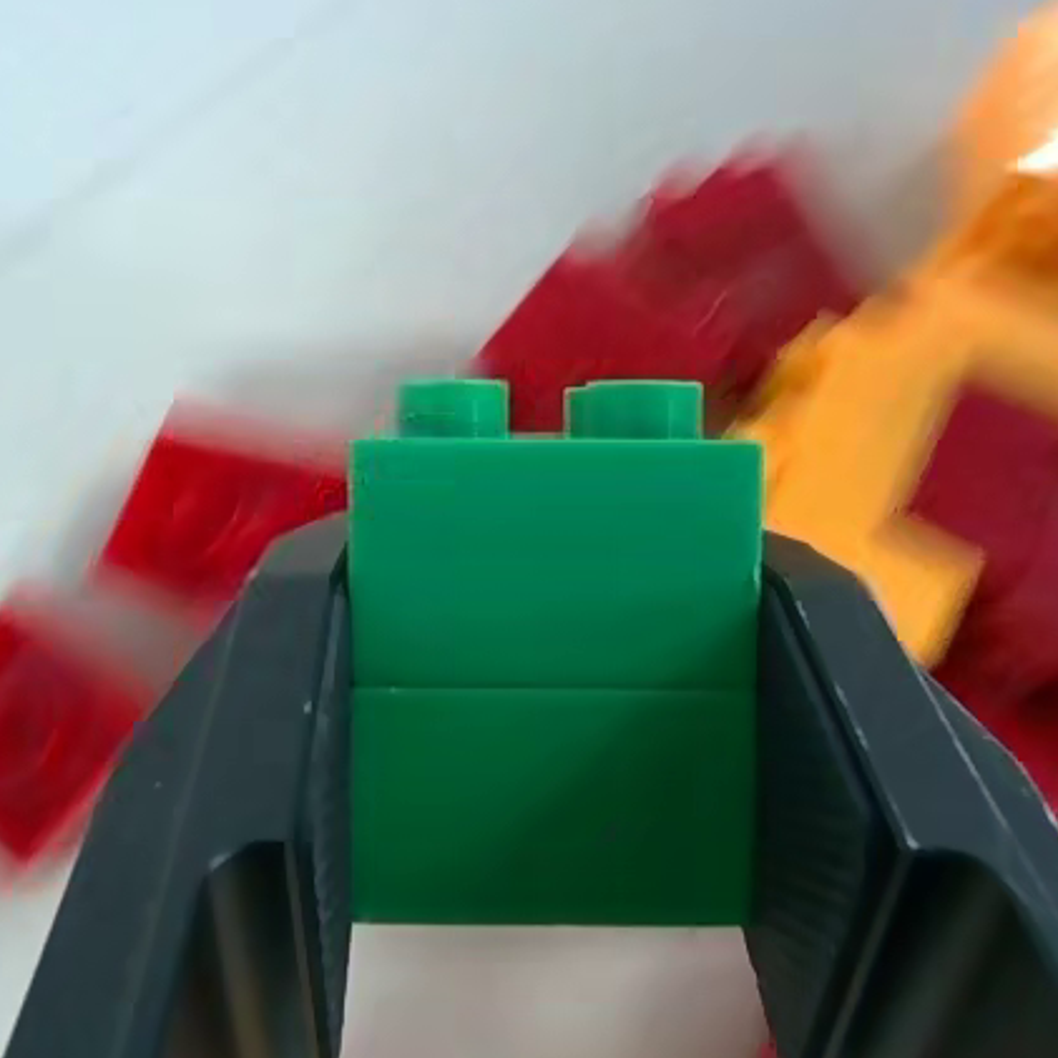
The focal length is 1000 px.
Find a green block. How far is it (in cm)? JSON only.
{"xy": [508, 805], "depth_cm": 7.6}
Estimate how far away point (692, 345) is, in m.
0.16
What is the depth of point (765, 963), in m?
0.07
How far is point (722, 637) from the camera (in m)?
0.08
